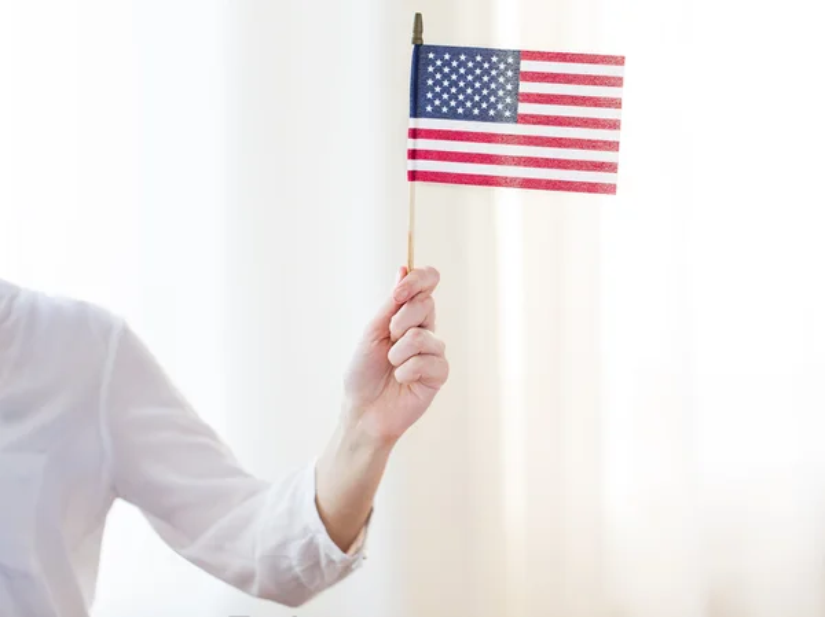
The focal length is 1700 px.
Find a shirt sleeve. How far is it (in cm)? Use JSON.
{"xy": [212, 491], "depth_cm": 125.8}
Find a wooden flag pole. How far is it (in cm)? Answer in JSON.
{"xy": [413, 183], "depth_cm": 127.0}
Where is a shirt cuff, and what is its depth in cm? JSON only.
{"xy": [322, 531], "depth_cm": 122.2}
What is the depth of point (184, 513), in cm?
126.3
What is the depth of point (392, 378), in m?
1.233
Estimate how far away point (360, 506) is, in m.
1.231
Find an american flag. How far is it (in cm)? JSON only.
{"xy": [514, 117], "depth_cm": 130.5}
